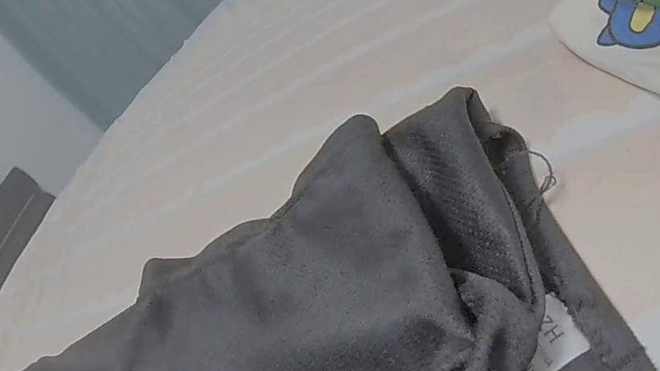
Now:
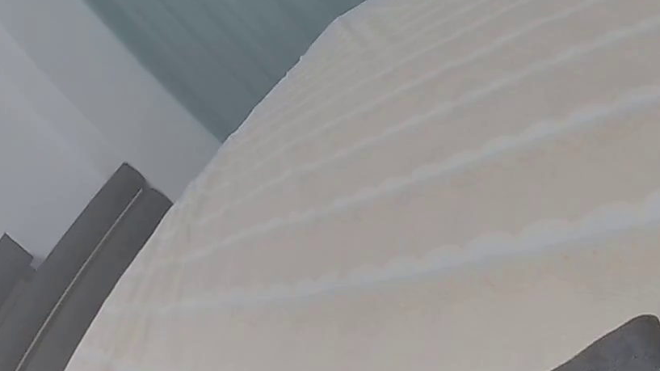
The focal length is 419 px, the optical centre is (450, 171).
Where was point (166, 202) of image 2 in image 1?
[54, 197]
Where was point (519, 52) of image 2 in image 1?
[356, 3]
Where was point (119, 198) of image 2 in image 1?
[11, 205]
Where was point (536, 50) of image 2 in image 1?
[369, 0]
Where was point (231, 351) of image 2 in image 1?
[107, 272]
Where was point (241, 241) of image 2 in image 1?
[120, 193]
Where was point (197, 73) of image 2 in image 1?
[85, 68]
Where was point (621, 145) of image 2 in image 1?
[407, 50]
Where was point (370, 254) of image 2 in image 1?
[218, 166]
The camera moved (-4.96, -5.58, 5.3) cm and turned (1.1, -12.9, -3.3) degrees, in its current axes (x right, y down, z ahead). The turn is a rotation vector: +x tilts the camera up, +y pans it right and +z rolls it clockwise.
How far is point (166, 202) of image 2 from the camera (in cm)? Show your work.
Same point in image 1: (54, 197)
Lens distortion: too large to triangulate
Depth by eye ≈ 190.1 cm
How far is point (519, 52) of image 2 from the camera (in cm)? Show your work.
Same point in image 1: (356, 3)
Lens distortion: too large to triangulate
Depth by eye ≈ 33.1 cm
